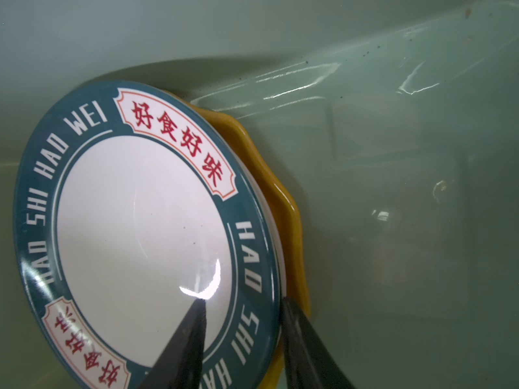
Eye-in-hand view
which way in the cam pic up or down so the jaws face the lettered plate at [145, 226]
up
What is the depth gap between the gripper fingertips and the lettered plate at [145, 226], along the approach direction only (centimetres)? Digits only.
4.2
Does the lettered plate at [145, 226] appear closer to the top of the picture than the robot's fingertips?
yes
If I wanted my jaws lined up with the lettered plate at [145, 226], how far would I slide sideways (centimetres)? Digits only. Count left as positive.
+5.5
